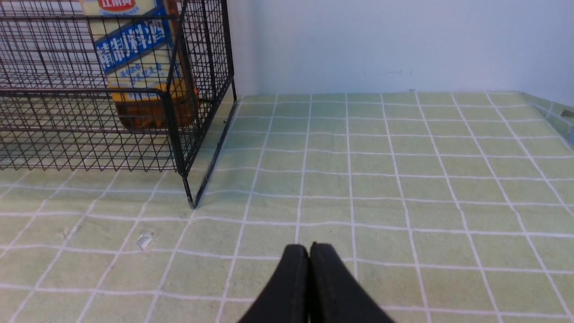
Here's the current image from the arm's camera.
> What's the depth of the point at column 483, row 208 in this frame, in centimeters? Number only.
38.6
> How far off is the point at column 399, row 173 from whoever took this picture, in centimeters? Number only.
43.5
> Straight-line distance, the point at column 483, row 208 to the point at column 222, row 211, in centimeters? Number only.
24.7
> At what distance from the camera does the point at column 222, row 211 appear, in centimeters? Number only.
39.0
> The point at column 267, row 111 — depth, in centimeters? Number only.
56.4
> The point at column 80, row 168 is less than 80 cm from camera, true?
yes
